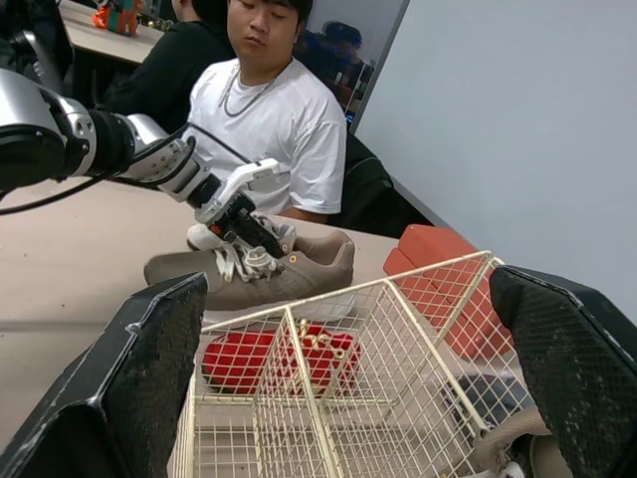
### distance from camera to the point at column 37, row 156? I need it in m. Digits only.
0.273

### How far is the point at column 496, row 441 located from the point at column 37, row 156? I need it in m. Digits only.
0.333

### Which would the camera see as farther away: the point at column 258, row 378 or the point at column 337, row 191?
point at column 337, row 191

### What is the Euclidean distance between the point at column 492, row 439 and the point at column 337, row 191? I need it in m. Digits only.
0.747

### In the actual world, the point at column 258, row 378 is how far from the point at column 79, row 130? I need it in m. Digits only.
0.253

